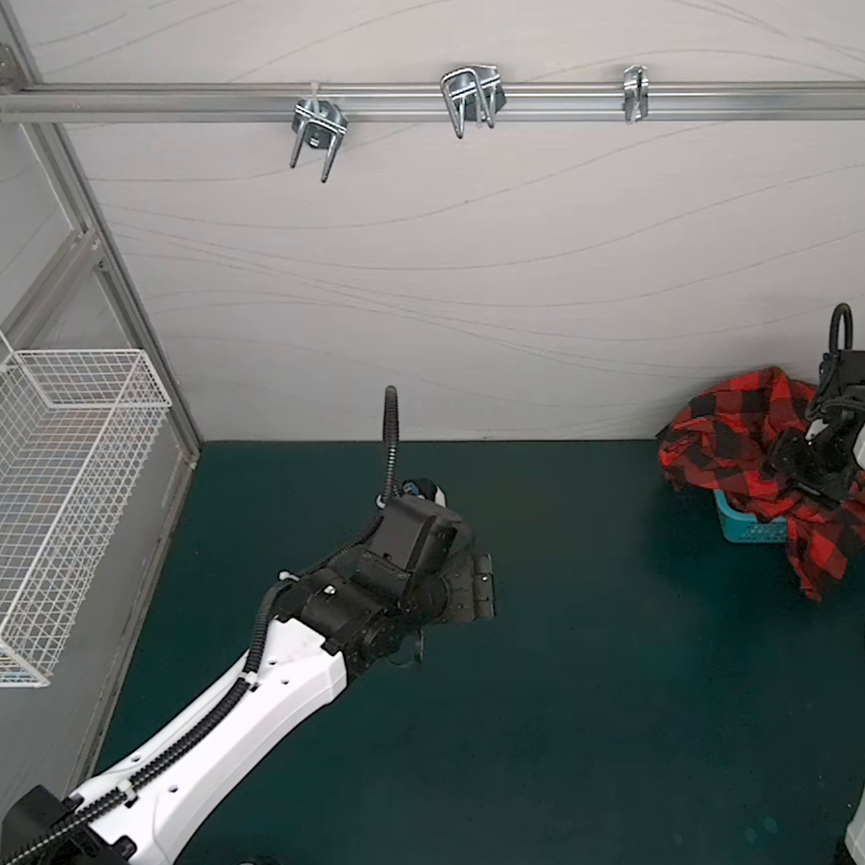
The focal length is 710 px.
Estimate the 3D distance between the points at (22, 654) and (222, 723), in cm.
23.3
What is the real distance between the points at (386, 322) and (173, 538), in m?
0.49
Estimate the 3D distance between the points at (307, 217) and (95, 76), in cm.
27.4
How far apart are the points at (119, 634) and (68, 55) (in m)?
0.75
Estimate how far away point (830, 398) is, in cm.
76.0
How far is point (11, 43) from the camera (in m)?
0.78
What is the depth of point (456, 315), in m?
1.08
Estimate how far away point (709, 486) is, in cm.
102.0
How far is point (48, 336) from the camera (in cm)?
84.7
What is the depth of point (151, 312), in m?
1.07
